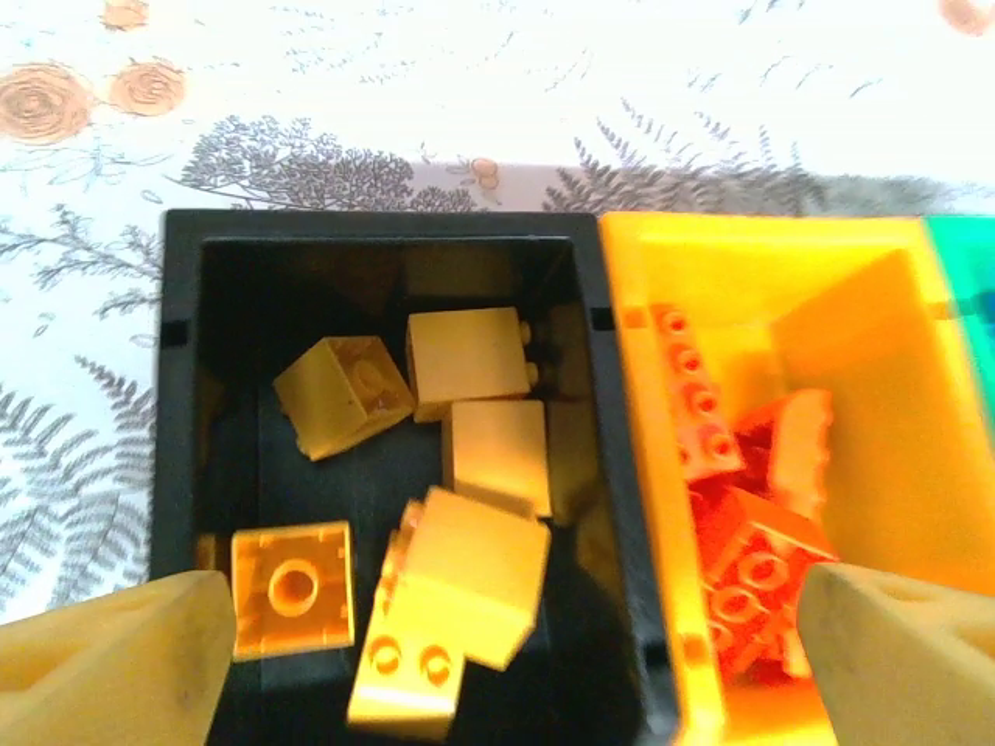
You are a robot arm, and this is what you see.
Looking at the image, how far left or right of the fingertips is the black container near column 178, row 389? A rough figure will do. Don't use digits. eighty millimetres to the left
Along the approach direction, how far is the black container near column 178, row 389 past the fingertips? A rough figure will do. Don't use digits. fifty-eight millimetres
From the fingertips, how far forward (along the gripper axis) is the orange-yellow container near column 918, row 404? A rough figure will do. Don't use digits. one hundred eleven millimetres
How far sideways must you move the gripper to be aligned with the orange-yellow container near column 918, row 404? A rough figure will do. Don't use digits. one hundred forty millimetres to the right
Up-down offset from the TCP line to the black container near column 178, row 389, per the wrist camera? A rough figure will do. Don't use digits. six millimetres up
